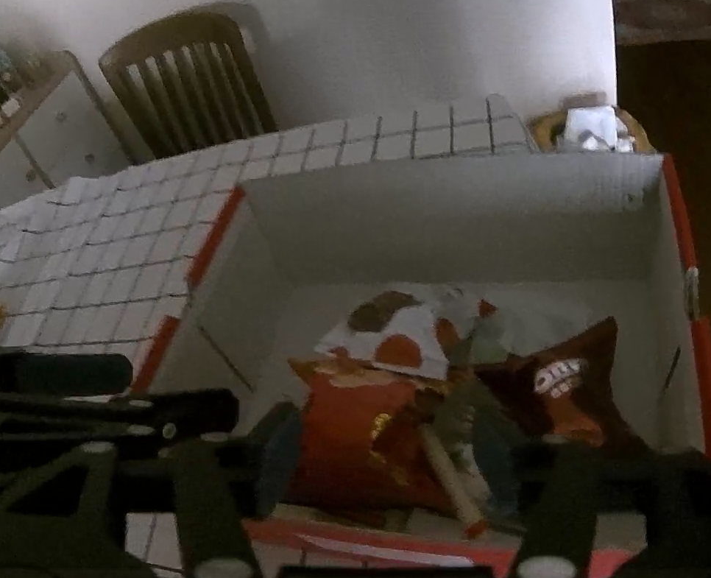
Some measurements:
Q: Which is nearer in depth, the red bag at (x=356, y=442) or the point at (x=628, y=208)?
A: The red bag at (x=356, y=442).
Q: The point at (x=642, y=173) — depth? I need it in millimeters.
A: Approx. 282 mm.
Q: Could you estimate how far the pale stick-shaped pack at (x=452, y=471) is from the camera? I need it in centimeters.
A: Approx. 27.2 cm.
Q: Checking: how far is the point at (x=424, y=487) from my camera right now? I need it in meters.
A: Approx. 0.262 m.
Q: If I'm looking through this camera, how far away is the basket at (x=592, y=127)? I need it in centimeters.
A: Approx. 112.5 cm.
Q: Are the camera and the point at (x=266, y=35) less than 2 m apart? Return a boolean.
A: True
